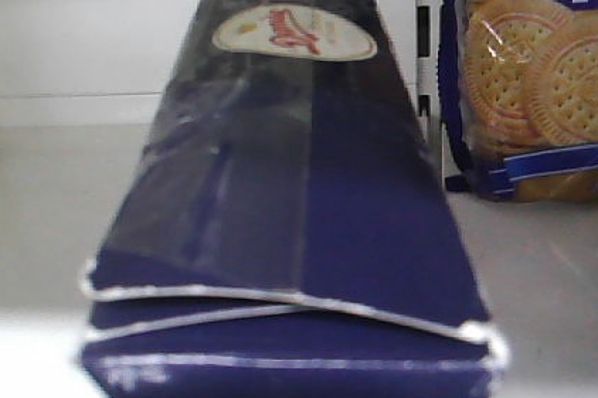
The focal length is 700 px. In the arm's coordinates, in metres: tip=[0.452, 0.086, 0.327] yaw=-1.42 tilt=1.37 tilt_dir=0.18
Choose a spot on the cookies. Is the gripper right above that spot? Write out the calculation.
Cookies: at (289, 214)
Where the gripper would land: (290, 355)
Gap right in the image ≈ 0.005 m
Gap up in the image ≈ -0.024 m (as if seen from straight overhead; perspective puts the point's pixel above the landing spot)
Image right, in the arm's axes = (cos(yaw), sin(yaw)) = (cos(-1.42), sin(-1.42)) = (0.150, -0.989)
Image up, in the arm's axes = (-sin(yaw), cos(yaw)) = (0.989, 0.150)
Move = gap right × image right + gap up × image up = 0.005 × (0.150, -0.989) + (-0.024) × (0.989, 0.150) = (-0.023, -0.009) m
Goal = tip + move = (0.452, 0.086) + (-0.023, -0.009) = (0.429, 0.077) m
Distance to move = √((-0.023)² + (-0.009)²) = 0.025 m
Lined up (within 0.02 m)? 0.025 ≥ 0.02, so no
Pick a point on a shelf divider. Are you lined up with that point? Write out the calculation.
Shelf divider: at (424, 31)
Where the gripper would land: (290, 355)
Gap right in the image ≈ 0.066 m
Gap up in the image ≈ 0.262 m
Image right, in the arm's axes = (cos(yaw), sin(yaw)) = (cos(-1.42), sin(-1.42)) = (0.150, -0.989)
Image up, in the arm's axes = (-sin(yaw), cos(yaw)) = (0.989, 0.150)
Move = gap right × image right + gap up × image up = 0.066 × (0.150, -0.989) + 0.262 × (0.989, 0.150) = (0.269, -0.026) m
Goal = tip + move = (0.452, 0.086) + (0.269, -0.026) = (0.721, 0.060) m
Distance to move = √(0.269² + (-0.026)²) = 0.270 m
Lined up (within 0.02 m)? 0.270 ≥ 0.02, so no
